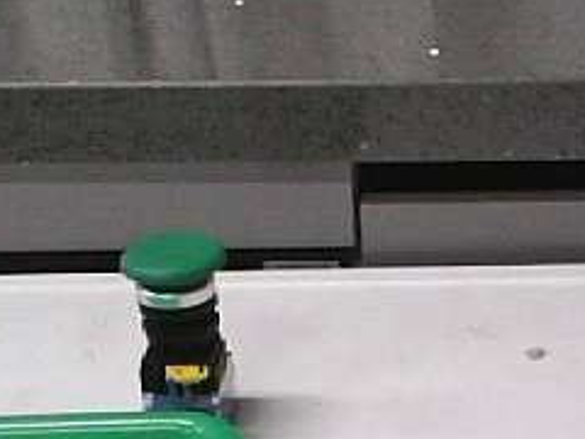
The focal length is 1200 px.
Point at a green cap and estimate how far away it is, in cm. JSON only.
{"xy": [164, 262], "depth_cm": 43.0}
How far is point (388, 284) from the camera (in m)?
0.583
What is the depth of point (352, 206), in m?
0.597
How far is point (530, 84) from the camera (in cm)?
55.1
